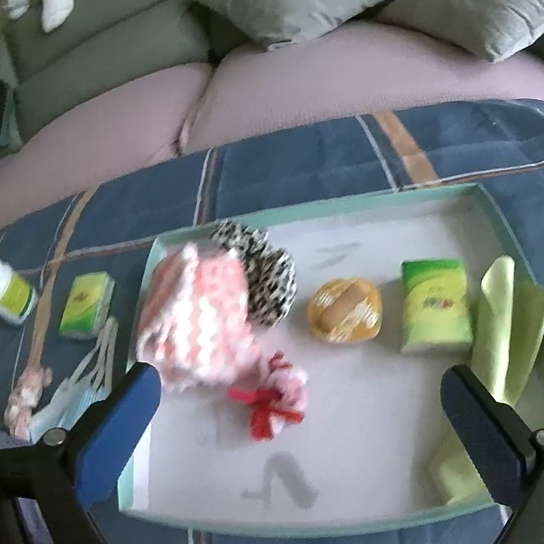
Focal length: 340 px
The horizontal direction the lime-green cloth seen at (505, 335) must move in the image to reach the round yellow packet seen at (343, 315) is left.
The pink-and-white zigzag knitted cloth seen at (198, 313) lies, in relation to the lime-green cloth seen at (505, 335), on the left side of it in the image.
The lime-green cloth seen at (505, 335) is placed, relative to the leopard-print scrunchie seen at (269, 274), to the right in this shot.
